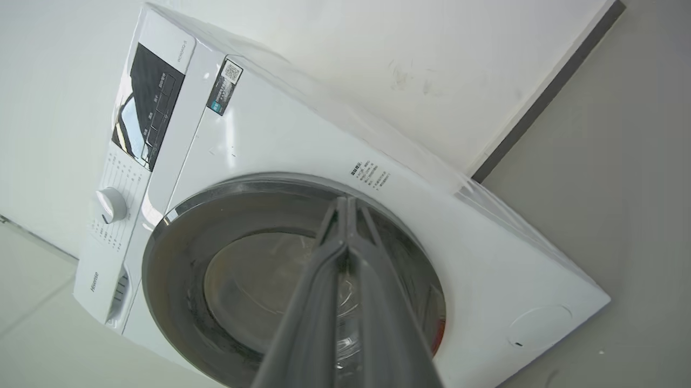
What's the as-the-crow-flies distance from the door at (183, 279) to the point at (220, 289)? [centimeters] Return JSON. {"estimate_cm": 7.8}
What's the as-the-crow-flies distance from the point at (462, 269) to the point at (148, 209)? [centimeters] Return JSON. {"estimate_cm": 50.2}
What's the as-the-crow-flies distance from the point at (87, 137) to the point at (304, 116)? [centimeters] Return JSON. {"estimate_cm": 108.0}
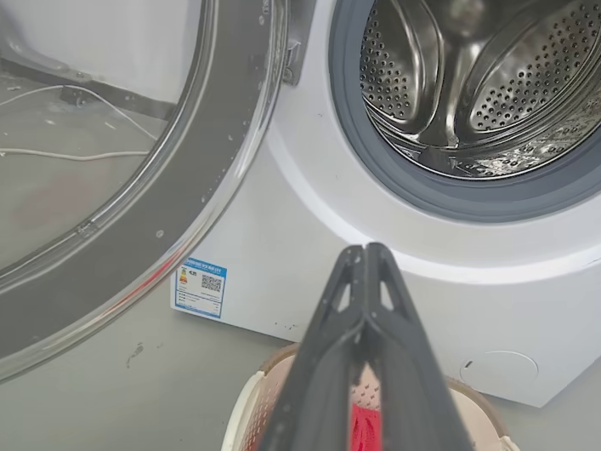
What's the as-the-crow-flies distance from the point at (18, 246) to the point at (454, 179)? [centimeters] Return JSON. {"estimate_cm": 40.6}
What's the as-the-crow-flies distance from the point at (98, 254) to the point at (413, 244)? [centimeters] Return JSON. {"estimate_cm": 33.6}
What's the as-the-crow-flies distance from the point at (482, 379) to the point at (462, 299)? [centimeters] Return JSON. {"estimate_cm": 18.0}
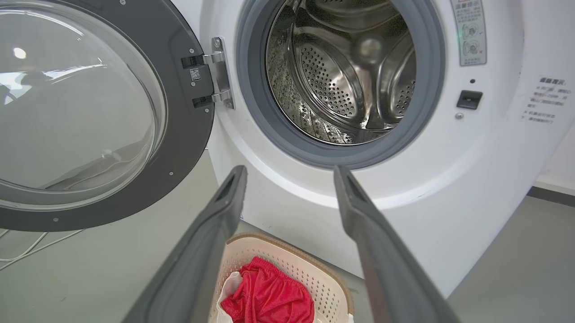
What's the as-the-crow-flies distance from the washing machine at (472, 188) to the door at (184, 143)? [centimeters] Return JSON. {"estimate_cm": 49.0}
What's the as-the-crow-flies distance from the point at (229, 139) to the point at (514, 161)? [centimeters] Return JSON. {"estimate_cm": 49.5}
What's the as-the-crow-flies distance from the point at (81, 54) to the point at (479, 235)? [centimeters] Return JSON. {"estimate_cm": 63.4}
